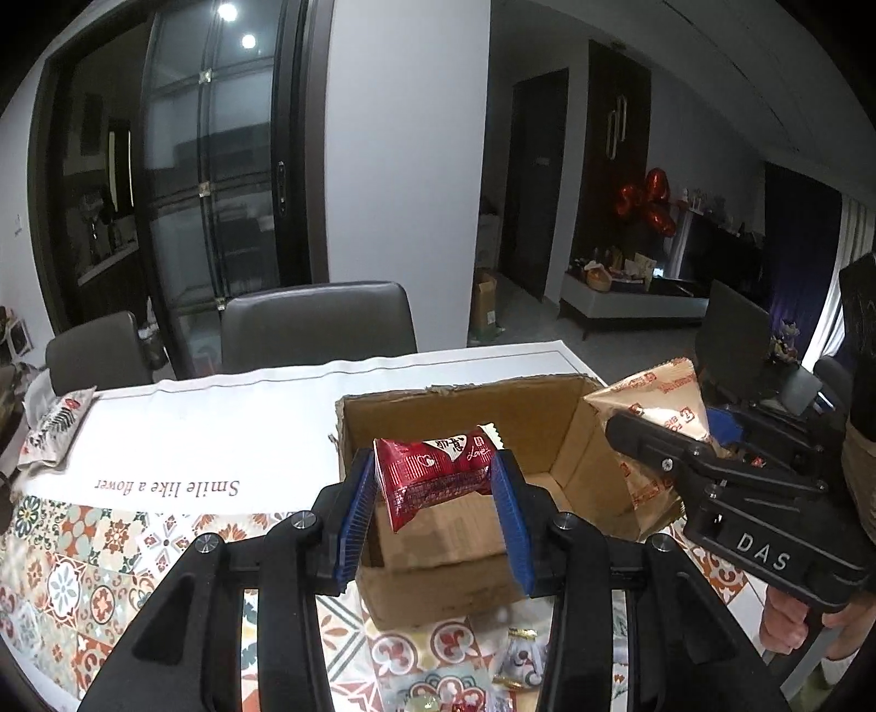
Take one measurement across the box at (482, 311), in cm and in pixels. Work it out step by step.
True size ≈ 30.7 cm
Edges: (482, 336), (484, 270)
Size in pixels = √((484 - 482)² + (336 - 270)²) = 66 px
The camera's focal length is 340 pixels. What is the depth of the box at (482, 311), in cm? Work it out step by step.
Depth = focal length × true size / size in pixels = 340 × 30.7 / 66 = 158.2 cm
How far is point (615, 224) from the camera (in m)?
2.153
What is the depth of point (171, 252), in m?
1.038
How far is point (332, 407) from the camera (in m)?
0.476
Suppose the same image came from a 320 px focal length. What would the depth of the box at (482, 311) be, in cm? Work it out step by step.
Depth = focal length × true size / size in pixels = 320 × 30.7 / 66 = 148.8 cm
